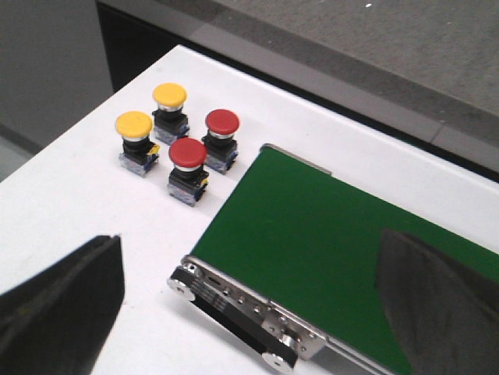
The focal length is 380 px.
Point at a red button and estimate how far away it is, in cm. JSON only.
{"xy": [222, 121], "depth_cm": 42.0}
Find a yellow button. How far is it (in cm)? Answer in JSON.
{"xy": [168, 94], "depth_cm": 43.6}
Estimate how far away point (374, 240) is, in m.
0.355
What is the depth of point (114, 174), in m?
0.448
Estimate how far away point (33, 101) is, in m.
1.065
